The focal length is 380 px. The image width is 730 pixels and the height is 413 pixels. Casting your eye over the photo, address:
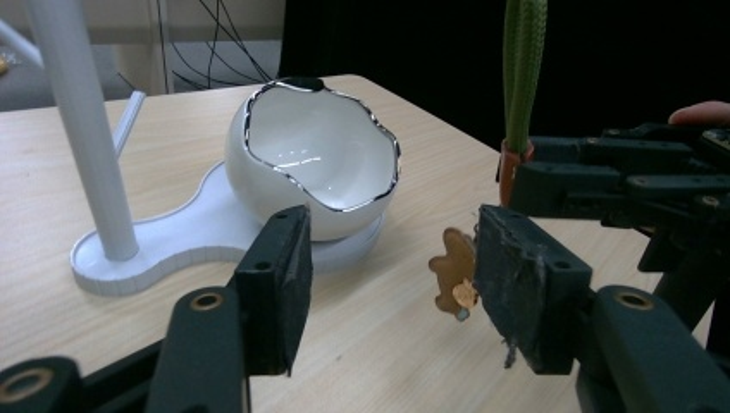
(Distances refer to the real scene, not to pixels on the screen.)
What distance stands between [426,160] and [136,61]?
5.888 feet

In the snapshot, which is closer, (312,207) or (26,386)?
(26,386)

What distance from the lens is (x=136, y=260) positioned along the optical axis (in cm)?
25.4

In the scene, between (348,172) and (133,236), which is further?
(348,172)

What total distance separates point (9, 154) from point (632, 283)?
1.973 ft

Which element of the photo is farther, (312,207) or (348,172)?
(348,172)

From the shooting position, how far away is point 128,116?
23.1 cm

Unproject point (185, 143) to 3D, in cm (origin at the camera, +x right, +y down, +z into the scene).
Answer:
(-19.4, -6.8, 40.1)

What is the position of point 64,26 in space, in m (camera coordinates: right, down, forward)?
(-0.131, -0.079, 0.162)

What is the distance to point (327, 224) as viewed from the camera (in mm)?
258

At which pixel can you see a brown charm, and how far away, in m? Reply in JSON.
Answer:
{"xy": [453, 274], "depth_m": 0.220}

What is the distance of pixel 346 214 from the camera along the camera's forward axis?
25.8 cm

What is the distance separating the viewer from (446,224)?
0.388 m

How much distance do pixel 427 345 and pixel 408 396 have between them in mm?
43

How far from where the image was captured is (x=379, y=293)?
0.967 ft

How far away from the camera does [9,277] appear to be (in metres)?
0.239

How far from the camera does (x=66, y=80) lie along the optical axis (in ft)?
0.574

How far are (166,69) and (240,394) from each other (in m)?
1.883
